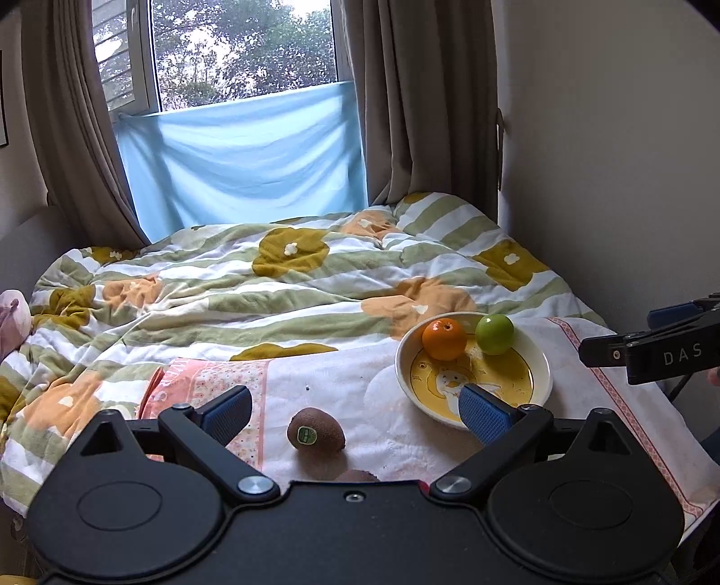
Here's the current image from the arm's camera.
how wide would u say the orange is My estimate is 5.7cm.
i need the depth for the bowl Maybe 39.2cm.
